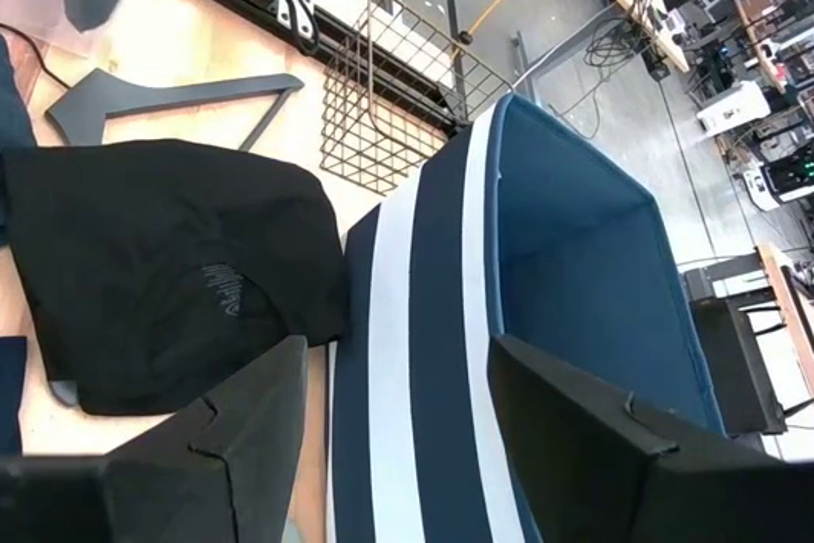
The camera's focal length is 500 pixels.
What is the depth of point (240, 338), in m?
0.430
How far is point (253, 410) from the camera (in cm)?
7.0
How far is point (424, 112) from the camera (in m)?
0.747
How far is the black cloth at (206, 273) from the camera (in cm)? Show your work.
Real size ≈ 26.5 cm
Opposite edges: (25, 285), (344, 265)
Size in pixels = sqrt((344 - 25)^2 + (285 - 265)^2) = 320 px
Depth = focal length * real size / size in pixels = 500 * 26.5 / 320 = 41.4 cm
